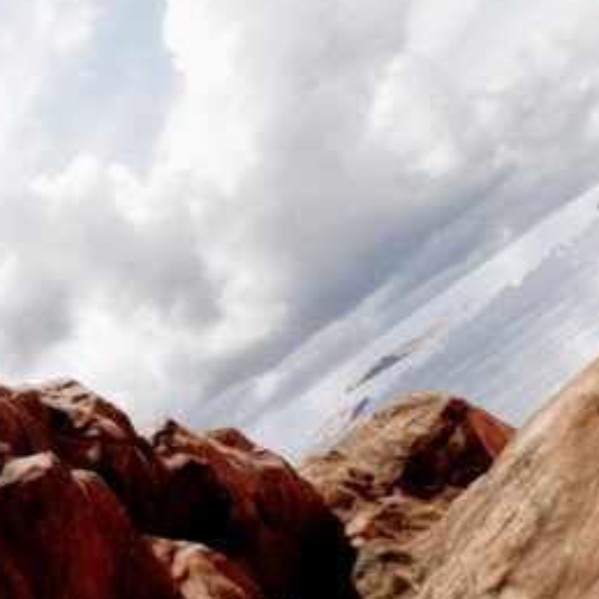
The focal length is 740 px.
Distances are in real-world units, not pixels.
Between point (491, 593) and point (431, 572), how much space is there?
4209 millimetres

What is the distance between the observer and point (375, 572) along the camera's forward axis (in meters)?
18.8

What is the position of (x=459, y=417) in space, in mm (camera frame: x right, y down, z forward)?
(5634, 4516, 27660)

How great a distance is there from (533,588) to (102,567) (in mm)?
7227

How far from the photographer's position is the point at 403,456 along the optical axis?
89.4 feet

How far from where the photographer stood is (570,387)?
17250mm

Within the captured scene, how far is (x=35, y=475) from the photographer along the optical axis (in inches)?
395

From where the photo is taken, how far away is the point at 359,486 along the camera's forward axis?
26331 mm

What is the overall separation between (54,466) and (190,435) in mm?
10826

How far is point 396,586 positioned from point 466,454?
8819 millimetres

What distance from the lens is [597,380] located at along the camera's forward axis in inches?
611

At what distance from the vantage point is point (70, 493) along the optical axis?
412 inches

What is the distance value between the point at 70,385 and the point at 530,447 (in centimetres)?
1306

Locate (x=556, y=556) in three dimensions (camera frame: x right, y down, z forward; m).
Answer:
(4.20, 4.36, 12.49)

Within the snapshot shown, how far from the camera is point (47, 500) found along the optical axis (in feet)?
32.6

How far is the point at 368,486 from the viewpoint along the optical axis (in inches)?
1044

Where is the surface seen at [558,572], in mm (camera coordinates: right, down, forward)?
(4118, 4483, 12075)
